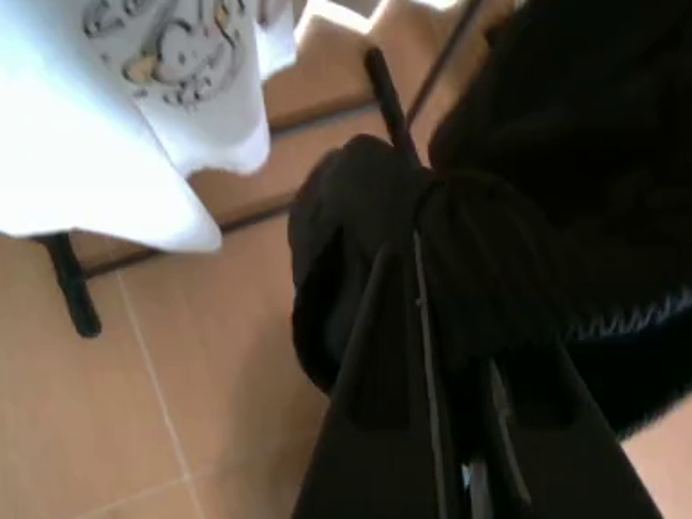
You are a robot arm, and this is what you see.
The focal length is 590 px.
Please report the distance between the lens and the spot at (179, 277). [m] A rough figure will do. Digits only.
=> 1.2
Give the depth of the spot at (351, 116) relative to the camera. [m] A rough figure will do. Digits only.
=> 1.3
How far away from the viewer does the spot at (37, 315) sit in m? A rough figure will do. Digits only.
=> 1.2
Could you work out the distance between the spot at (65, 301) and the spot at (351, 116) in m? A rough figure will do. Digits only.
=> 0.7
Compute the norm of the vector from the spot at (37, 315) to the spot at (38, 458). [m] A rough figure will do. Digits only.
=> 0.3
